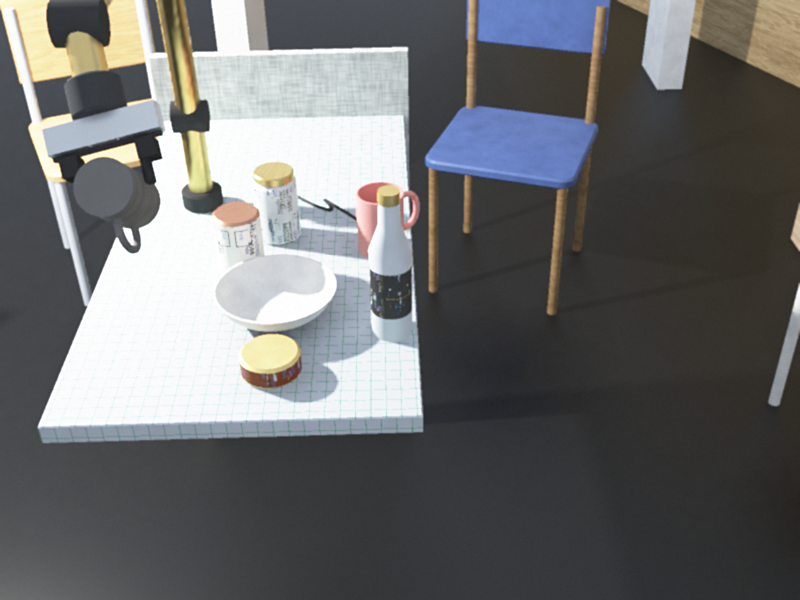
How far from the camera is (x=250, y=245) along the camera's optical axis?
4.894 feet

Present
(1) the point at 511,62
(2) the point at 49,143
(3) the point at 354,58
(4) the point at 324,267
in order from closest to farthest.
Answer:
(2) the point at 49,143 → (4) the point at 324,267 → (3) the point at 354,58 → (1) the point at 511,62

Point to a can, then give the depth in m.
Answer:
(237,234), 1.472 m

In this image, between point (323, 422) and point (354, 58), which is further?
point (354, 58)

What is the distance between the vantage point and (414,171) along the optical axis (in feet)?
12.183

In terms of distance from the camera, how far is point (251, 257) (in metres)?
1.504

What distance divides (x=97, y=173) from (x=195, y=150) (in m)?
0.595

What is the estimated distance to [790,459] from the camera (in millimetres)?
2414

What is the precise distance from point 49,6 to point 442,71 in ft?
11.649

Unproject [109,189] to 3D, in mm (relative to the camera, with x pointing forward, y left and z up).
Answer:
(1068, 321, 122)

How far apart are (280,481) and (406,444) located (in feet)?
1.100

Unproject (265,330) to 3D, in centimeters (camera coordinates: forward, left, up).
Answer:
(138.3, 19.2, -4.4)

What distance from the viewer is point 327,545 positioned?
2214 mm

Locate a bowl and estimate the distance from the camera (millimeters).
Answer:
(274, 291), 1499 millimeters

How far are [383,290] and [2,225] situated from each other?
2517 mm

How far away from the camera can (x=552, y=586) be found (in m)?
2.110

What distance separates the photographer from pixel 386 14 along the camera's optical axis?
520.6 centimetres

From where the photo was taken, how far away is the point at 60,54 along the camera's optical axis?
9.731 feet

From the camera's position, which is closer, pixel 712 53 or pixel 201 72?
pixel 201 72
